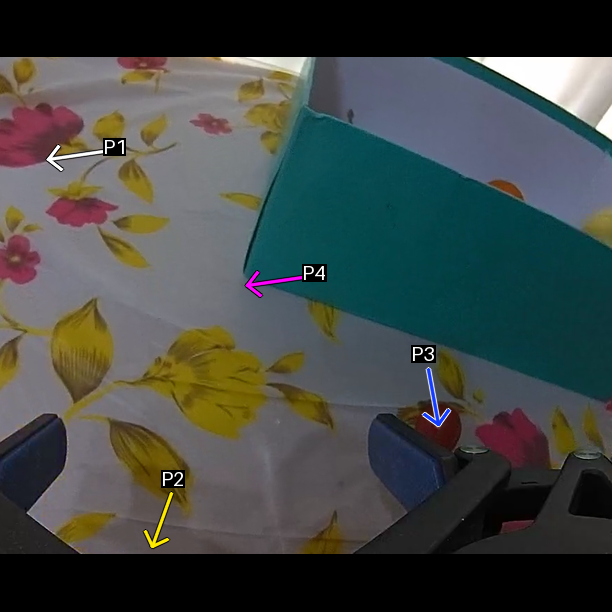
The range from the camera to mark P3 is twenty-five centimetres.
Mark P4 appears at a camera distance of twenty-nine centimetres.
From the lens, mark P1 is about thirty centimetres away.
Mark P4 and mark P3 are thirteen centimetres apart.
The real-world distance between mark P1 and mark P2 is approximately twenty-five centimetres.
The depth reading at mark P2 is eighteen centimetres.
